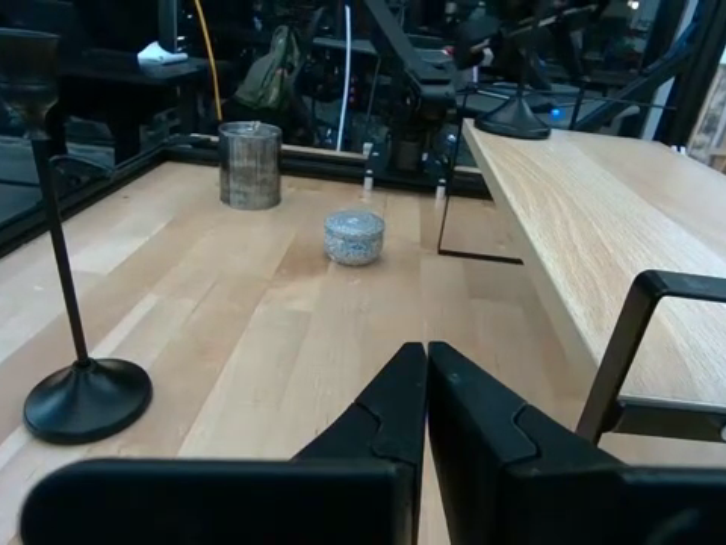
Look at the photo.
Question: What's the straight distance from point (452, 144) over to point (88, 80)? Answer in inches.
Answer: ~73 inches.

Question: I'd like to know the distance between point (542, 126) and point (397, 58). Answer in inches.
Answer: ~13 inches.

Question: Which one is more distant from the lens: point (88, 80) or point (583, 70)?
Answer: Point (88, 80).

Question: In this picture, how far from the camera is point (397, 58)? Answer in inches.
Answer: ~27 inches.

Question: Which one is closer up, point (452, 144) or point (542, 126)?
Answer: Point (542, 126).

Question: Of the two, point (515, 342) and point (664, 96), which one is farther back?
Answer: Point (664, 96).

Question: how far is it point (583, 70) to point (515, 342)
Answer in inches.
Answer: ~14 inches.

